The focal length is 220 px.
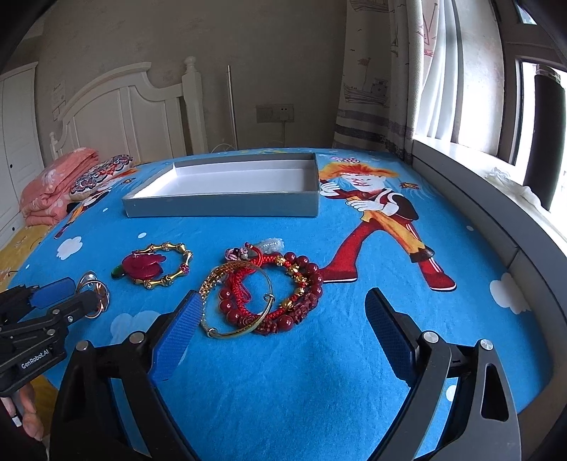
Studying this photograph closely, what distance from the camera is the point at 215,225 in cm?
25.0

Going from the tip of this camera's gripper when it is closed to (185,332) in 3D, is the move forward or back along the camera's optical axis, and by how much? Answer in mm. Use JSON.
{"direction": "back", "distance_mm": 42}

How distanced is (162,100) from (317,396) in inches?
48.08

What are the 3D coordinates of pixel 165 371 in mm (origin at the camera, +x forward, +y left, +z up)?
(63, 46, -53)

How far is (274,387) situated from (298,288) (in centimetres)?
7.6

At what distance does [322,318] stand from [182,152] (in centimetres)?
112.2

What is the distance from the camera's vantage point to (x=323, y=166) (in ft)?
1.32

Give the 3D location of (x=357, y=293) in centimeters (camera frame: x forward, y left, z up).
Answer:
(16.2, -5.8, -4.7)

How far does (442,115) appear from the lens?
0.41 m

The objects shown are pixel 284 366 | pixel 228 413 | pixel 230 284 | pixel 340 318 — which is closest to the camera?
pixel 228 413

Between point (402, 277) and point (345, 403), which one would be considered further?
point (402, 277)

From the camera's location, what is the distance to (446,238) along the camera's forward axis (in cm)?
21.0

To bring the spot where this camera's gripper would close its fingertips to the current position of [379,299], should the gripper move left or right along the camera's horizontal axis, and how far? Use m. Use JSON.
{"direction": "right", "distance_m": 0.044}

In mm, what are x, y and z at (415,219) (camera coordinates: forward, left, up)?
(244, -167, 19)

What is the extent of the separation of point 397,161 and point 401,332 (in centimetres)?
48.1

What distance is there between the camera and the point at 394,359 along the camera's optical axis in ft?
0.24

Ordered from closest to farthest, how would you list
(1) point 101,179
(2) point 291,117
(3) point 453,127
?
(3) point 453,127 < (1) point 101,179 < (2) point 291,117

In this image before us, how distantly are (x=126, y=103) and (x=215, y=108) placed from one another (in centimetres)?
56.0

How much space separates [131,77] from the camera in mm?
714

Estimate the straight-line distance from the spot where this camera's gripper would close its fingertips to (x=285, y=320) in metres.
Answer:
0.02

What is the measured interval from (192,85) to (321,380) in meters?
1.11

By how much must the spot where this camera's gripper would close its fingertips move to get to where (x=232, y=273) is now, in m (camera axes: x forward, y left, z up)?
(0.043, 0.044, 0.005)

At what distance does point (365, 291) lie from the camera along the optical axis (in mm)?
163

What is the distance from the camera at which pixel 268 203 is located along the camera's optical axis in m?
0.25

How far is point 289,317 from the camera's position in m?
0.14

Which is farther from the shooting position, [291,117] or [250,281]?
[291,117]

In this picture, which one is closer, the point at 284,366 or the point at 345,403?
the point at 345,403
